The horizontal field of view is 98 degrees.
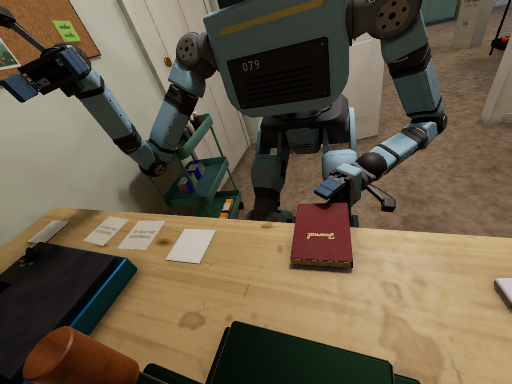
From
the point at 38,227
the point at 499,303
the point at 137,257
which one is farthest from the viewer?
the point at 38,227

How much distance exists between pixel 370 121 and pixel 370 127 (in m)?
0.060

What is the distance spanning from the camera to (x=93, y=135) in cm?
108.7

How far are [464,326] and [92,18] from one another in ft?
5.453

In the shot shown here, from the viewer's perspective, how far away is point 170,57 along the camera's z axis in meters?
1.489

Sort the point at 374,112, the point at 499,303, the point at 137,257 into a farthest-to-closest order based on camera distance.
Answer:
1. the point at 374,112
2. the point at 137,257
3. the point at 499,303

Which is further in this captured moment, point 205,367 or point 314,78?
point 314,78

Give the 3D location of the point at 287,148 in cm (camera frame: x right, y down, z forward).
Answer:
(15.3, -21.2, 109.2)

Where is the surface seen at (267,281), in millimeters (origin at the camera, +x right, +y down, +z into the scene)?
(22, 168, 422)

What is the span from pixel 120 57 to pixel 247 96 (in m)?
0.955

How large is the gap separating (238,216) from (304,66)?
4.287ft

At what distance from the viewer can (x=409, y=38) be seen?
0.553m

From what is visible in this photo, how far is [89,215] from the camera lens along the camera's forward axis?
77.4 cm

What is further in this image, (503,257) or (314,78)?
(314,78)

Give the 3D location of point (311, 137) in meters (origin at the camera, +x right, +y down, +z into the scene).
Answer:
(0.234, -0.230, 0.947)

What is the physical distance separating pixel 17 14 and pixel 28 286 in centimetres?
100.2

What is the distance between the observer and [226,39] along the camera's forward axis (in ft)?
2.065

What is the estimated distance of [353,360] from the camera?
0.790 feet

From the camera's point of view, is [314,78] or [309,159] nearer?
[314,78]

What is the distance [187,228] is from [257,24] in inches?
22.16

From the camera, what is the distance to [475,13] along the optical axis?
10.034 feet

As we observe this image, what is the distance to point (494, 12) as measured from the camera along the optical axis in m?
4.435

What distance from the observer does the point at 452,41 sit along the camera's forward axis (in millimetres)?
3453
